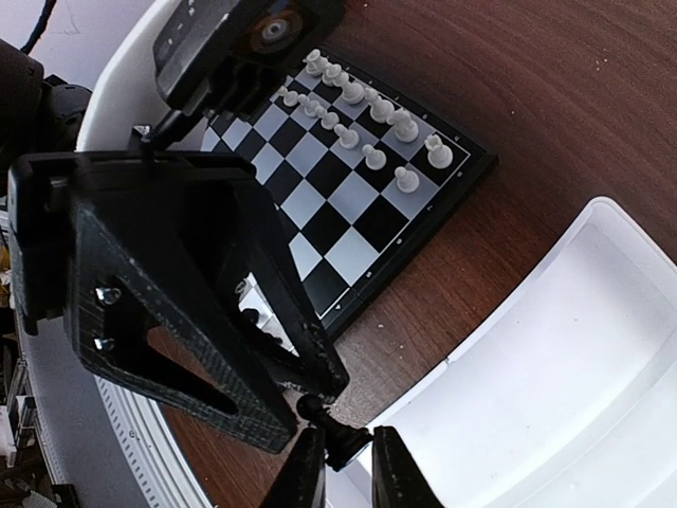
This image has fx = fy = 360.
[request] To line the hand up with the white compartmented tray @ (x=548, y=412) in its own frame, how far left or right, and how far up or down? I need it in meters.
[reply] Move the gripper 0.131 m right and 0.086 m down.
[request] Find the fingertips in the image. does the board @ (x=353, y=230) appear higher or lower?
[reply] The board @ (x=353, y=230) is higher in the image.
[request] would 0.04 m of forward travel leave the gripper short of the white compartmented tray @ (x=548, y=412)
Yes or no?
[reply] Yes.
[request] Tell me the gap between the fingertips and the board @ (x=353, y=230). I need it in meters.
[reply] The gap is 0.186 m.
